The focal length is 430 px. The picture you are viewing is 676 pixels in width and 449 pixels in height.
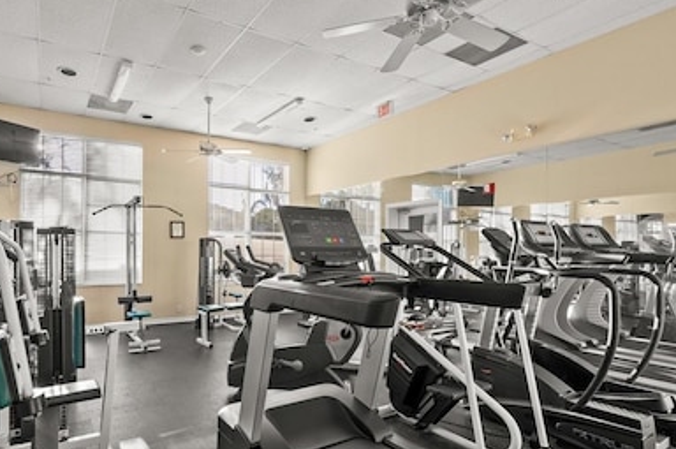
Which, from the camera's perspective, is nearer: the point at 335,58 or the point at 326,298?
the point at 326,298

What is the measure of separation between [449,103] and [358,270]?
4.22m

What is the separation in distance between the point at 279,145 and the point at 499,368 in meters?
6.23

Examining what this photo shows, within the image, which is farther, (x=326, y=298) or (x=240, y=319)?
(x=240, y=319)

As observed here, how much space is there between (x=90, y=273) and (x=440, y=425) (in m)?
5.50

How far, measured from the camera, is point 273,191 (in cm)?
831

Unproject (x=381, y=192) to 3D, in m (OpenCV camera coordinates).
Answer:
(0.58, -0.48, 7.14)

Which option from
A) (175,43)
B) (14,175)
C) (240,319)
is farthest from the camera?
(240,319)

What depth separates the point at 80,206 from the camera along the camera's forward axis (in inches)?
239

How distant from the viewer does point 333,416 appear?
2409 mm

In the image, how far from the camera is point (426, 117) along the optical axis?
6415 millimetres

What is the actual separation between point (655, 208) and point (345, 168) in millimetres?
4297

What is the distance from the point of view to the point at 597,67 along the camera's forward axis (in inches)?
191

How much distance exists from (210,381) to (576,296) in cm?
336

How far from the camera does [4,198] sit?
17.6ft

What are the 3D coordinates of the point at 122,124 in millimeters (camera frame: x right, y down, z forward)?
(-3559, -1642, 6527)

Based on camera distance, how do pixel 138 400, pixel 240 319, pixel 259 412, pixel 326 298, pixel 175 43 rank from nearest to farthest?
1. pixel 326 298
2. pixel 259 412
3. pixel 138 400
4. pixel 175 43
5. pixel 240 319

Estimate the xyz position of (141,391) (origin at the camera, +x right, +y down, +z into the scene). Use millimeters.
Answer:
(-1730, 1465, 3395)

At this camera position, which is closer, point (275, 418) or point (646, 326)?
point (275, 418)

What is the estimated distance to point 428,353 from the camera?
266 cm

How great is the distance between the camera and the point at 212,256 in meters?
6.21

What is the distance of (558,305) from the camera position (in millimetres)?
3957

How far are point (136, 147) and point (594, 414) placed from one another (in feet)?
21.9
